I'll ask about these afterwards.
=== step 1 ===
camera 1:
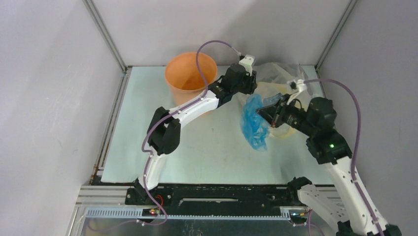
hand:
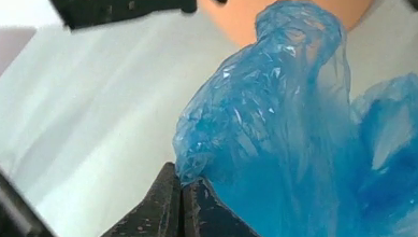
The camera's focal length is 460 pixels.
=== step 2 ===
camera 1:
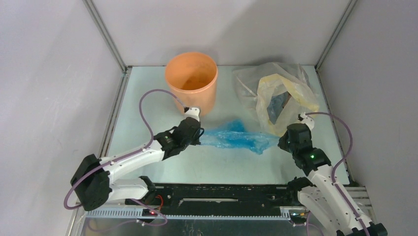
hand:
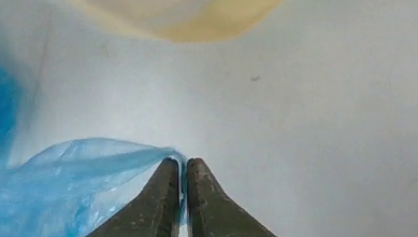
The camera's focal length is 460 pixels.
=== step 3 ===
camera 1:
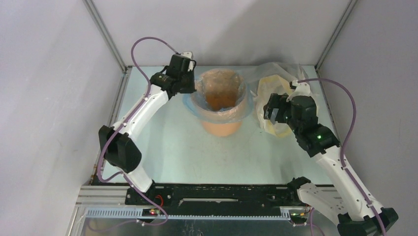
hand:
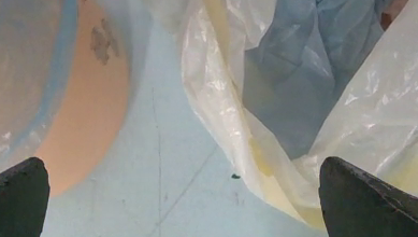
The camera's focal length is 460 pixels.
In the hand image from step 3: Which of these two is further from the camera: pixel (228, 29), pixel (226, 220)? Pixel (226, 220)
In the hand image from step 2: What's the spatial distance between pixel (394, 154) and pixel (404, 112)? Roughly 21 mm
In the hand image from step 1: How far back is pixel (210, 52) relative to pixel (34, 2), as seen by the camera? Roughly 376 mm
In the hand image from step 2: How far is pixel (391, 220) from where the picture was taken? Roughly 229 mm
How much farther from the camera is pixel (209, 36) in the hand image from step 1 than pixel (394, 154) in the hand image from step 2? 395 mm
